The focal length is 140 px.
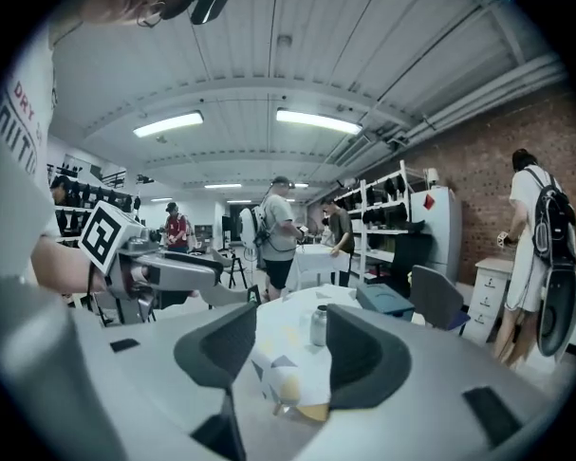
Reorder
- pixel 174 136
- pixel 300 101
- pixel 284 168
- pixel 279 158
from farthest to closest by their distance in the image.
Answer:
pixel 284 168 → pixel 279 158 → pixel 174 136 → pixel 300 101

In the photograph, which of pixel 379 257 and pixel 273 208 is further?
pixel 379 257

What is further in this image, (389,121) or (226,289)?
(389,121)

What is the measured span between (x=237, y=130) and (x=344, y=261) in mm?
2874

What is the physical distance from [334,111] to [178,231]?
130.46 inches

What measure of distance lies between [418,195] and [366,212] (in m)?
1.06

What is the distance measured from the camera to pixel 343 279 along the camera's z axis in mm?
1848

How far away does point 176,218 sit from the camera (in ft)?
7.11

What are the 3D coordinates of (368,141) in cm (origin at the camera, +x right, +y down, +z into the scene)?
(145.0, -161.5, 213.2)

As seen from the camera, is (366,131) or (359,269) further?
(359,269)

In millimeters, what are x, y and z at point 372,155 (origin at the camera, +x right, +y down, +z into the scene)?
(1809, -1635, 2593)

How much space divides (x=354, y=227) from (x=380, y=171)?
1.47m

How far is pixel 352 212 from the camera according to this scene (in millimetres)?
2964

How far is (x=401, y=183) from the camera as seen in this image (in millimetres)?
1601

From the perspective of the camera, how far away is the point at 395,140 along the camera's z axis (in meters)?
1.86

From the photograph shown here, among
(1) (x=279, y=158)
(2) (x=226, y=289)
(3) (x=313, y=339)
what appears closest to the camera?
(3) (x=313, y=339)

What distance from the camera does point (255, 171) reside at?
411.4 centimetres

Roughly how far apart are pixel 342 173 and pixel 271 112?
3.06 metres

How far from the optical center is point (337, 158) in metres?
3.29

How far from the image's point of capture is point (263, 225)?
150.0 cm

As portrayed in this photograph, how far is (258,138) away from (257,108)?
2.731ft

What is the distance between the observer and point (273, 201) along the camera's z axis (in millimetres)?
1464

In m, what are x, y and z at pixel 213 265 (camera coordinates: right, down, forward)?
(-0.126, 0.059, 0.223)
